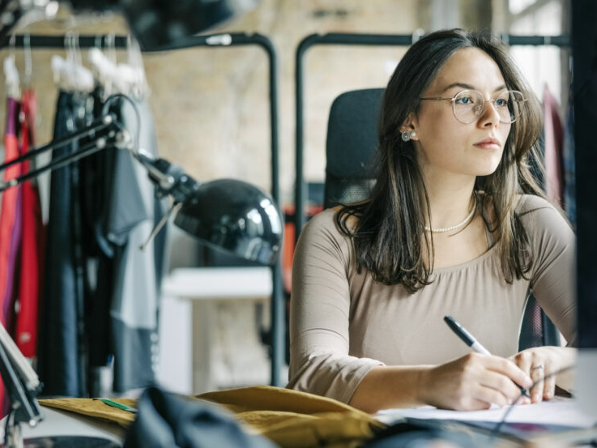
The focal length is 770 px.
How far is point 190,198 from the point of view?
808mm

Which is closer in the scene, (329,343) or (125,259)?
(329,343)

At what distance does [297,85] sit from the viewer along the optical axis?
1999 millimetres

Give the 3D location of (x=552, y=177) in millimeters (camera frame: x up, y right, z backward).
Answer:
(144, 780, -2341)

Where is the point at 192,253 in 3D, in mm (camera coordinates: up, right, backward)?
(-184, -648, -4773)

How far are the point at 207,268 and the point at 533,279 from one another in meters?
3.36

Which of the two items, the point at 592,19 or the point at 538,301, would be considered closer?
the point at 592,19

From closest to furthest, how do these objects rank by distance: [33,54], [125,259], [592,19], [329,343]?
1. [592,19]
2. [329,343]
3. [125,259]
4. [33,54]

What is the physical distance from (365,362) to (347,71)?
4883 mm

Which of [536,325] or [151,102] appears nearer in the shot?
[536,325]

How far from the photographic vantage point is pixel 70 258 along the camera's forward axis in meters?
2.21

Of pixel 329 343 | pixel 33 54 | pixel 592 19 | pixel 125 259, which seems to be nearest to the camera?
pixel 592 19

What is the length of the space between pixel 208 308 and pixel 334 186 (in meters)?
1.91

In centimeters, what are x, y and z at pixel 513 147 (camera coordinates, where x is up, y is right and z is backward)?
(14, 40, -141)

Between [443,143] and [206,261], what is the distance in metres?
3.40

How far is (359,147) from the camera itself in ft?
4.97

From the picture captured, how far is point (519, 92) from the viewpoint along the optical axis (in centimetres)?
131

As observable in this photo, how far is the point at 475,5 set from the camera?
223 inches

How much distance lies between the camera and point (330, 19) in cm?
573

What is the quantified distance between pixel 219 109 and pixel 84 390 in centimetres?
367

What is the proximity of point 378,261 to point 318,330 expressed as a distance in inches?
7.8

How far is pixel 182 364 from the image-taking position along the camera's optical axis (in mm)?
4050

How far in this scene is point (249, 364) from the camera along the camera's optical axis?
17.9ft
